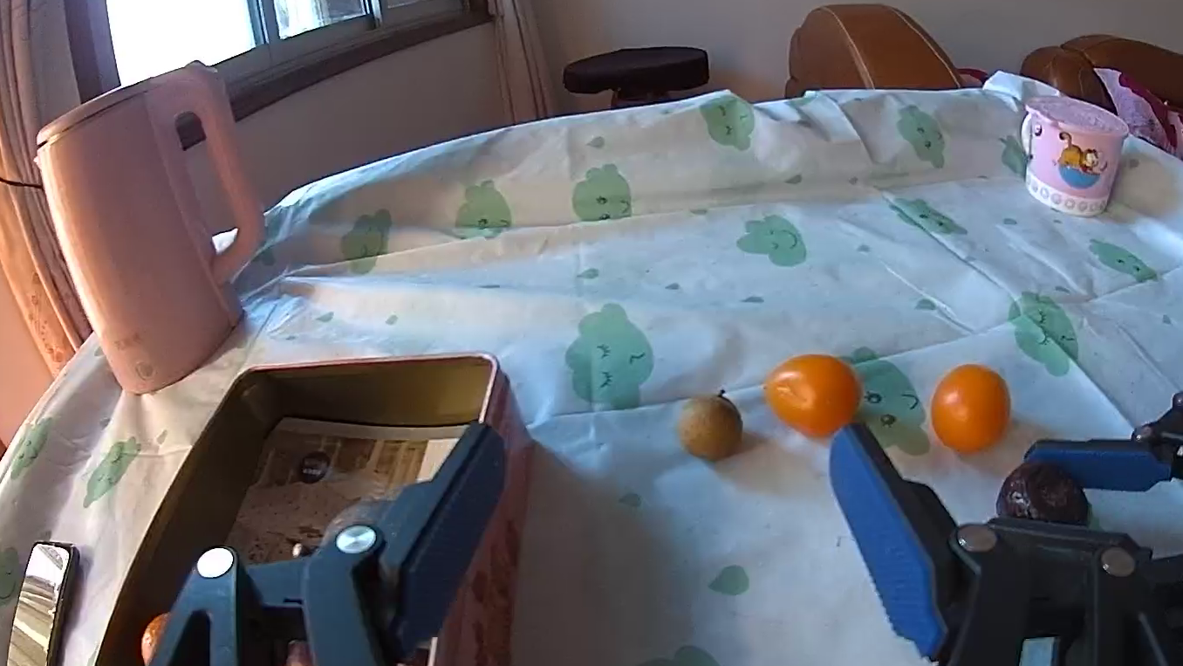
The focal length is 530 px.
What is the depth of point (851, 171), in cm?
40.9
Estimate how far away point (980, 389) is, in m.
0.18
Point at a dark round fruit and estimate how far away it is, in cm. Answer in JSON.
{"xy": [1041, 492], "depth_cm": 13.4}
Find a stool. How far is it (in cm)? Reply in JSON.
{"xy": [634, 74], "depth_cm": 191.9}
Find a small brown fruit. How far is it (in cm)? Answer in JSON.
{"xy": [712, 425], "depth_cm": 20.0}
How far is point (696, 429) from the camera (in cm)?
20.0
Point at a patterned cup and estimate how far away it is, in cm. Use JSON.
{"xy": [1070, 137], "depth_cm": 33.0}
